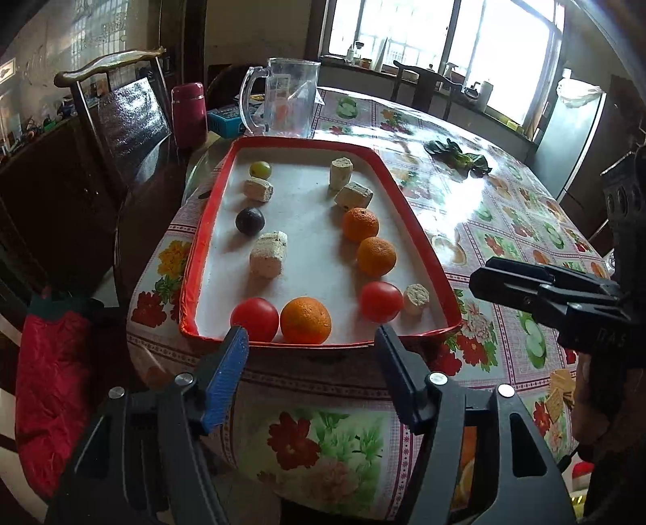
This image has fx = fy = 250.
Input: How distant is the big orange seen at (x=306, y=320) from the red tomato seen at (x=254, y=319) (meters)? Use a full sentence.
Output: The big orange seen at (x=306, y=320) lies at a distance from the red tomato seen at (x=254, y=319) of about 0.032 m.
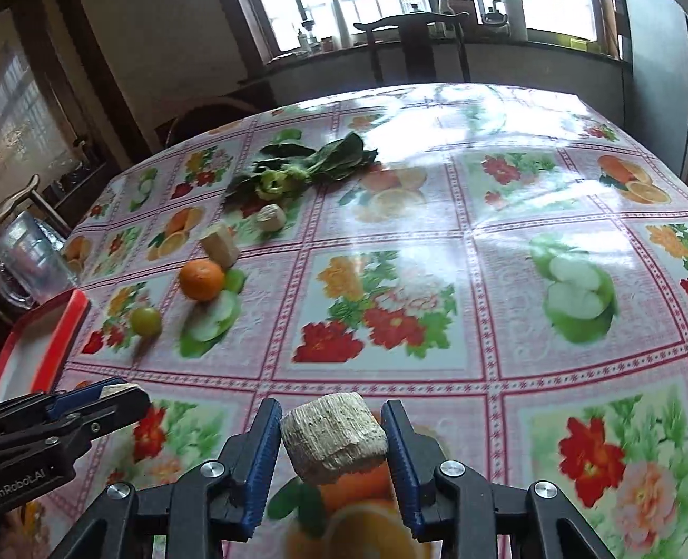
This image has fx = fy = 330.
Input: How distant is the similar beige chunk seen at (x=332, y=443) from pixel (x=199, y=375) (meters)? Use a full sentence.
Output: The similar beige chunk seen at (x=332, y=443) lies at a distance from pixel (x=199, y=375) of about 0.132 m.
